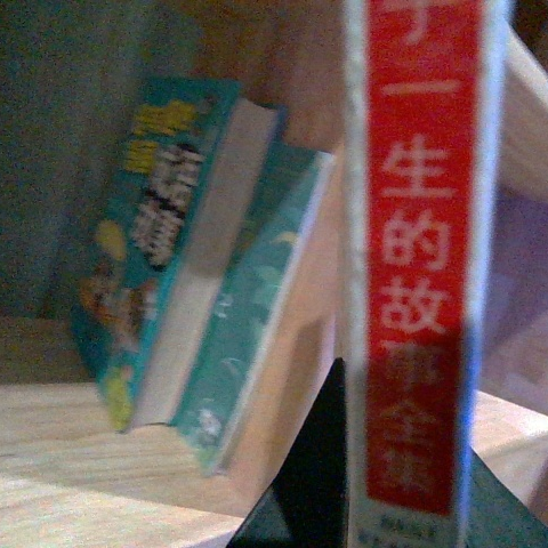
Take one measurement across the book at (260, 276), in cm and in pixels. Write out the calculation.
Physical size ≈ 21.6 cm
Edges: (197, 455), (306, 149)
Apparent size = √((306 - 197)² + (455 - 149)²) = 325 px
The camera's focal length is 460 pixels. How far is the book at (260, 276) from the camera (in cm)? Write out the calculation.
Distance from the camera = focal length × physical size / apparent size = 460 × 21.6 / 325 = 30.6 cm
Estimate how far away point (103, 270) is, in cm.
37.8
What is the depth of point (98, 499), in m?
0.250
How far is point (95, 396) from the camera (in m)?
0.339
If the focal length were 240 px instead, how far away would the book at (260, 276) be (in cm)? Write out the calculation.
Distance from the camera = focal length × physical size / apparent size = 240 × 21.6 / 325 = 16.0 cm
